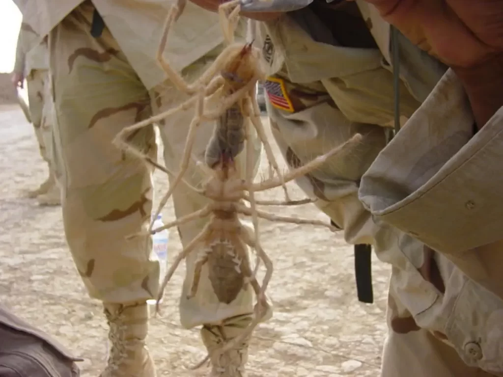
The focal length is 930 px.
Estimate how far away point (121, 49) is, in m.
1.990
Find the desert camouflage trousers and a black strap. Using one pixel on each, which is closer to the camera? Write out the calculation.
Desert camouflage trousers: at (122, 175), depth: about 206.8 cm
Black strap: at (363, 273), depth: about 182.8 cm
Comparison: 182.8 < 206.8
Closer to the camera: black strap
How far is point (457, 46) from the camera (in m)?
1.287
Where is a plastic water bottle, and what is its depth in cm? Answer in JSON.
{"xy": [160, 251], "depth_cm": 291.8}
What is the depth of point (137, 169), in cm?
207.7
